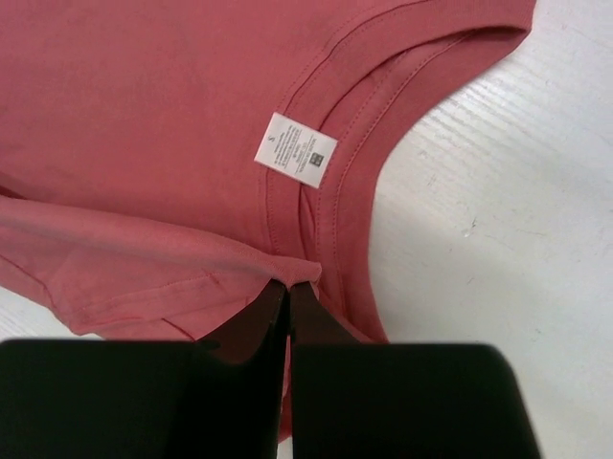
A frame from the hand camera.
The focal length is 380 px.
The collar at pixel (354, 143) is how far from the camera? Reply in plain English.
Estimated at 6.9 inches.

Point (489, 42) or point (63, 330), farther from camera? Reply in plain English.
It's point (63, 330).

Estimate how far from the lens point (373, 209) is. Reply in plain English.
Roughly 7.3 inches from the viewpoint.

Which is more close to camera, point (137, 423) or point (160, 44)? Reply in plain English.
Point (137, 423) is the nearer one.

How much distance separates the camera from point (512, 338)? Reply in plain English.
Depth: 7.3 inches.

